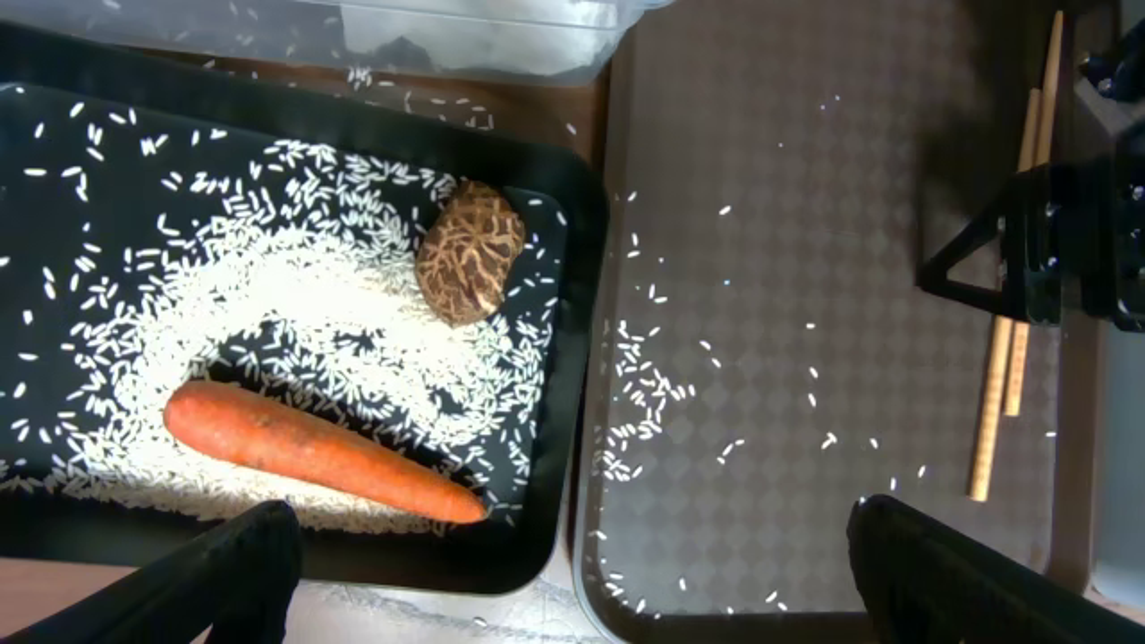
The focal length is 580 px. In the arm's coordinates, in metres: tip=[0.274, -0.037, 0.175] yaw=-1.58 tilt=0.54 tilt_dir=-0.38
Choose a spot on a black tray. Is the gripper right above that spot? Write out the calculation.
Black tray: pixel (487, 557)
Going straight down, the gripper lands at: (491, 412)
Error right in the image ≈ -0.001 m
Error up in the image ≈ -0.065 m
Image right, in the arm's axes = (cos(yaw), sin(yaw)) = (cos(-1.58), sin(-1.58)) = (-0.009, -1.000)
Image up, in the arm's axes = (-sin(yaw), cos(yaw)) = (1.000, -0.009)
Move = error right × image right + error up × image up = -0.001 × (-0.009, -1.000) + (-0.065) × (1.000, -0.009) = (-0.065, 0.002) m
Goal = tip + move = (0.274, -0.037) + (-0.065, 0.002) = (0.209, -0.035) m
Distance to move = √((-0.065)² + 0.002²) = 0.065 m
Lined up (within 0.02 m)? 0.065 ≥ 0.02, so no
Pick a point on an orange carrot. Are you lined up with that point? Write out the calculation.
Orange carrot: pixel (224, 421)
Going straight down, the gripper lands at: (491, 412)
Error right in the image ≈ -0.107 m
Error up in the image ≈ 0.000 m
Image right, in the arm's axes = (cos(yaw), sin(yaw)) = (cos(-1.58), sin(-1.58)) = (-0.009, -1.000)
Image up, in the arm's axes = (-sin(yaw), cos(yaw)) = (1.000, -0.009)
Move = error right × image right + error up × image up = -0.107 × (-0.009, -1.000) + 0.000 × (1.000, -0.009) = (0.001, 0.107) m
Goal = tip + move = (0.274, -0.037) + (0.001, 0.107) = (0.275, 0.070) m
Distance to move = √(0.001² + 0.107²) = 0.107 m
Lined up (within 0.02 m)? 0.107 ≥ 0.02, so no
